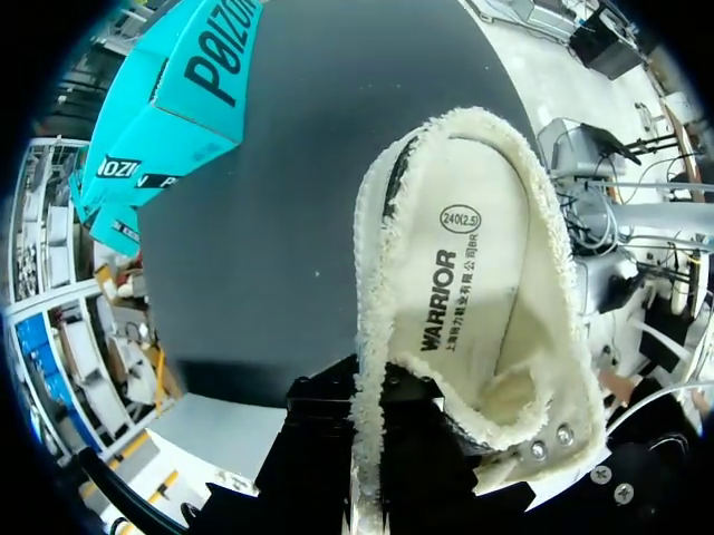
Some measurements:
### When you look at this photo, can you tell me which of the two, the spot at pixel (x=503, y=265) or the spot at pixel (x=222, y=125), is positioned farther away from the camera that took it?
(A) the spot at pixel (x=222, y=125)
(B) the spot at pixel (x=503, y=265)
A

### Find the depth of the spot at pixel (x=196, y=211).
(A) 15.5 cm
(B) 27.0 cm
B

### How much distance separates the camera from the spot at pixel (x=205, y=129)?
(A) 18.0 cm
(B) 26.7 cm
A

